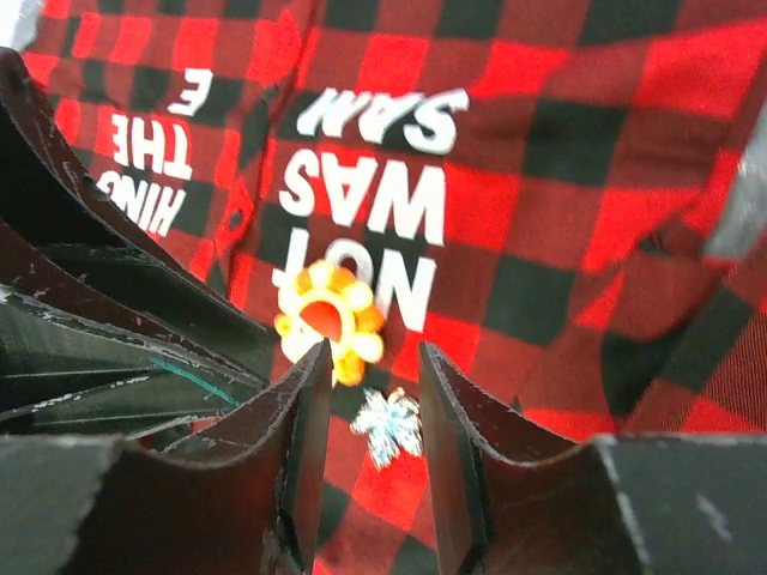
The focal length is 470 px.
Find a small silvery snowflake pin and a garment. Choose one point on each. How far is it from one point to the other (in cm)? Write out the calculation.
Small silvery snowflake pin: pixel (390, 422), depth ≈ 24.4 cm
Garment: pixel (518, 164), depth ≈ 21.8 cm
Difference across the image ≈ 14.1 cm
Depth difference = 24.4 - 21.8 = 2.6 cm
Straight-line distance = sqrt(difference across the image^2 + depth difference^2) = sqrt(14.1^2 + 2.6^2) = 14.3 cm
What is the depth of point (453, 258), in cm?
23.4
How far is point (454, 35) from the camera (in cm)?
24.0
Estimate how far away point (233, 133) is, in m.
0.303
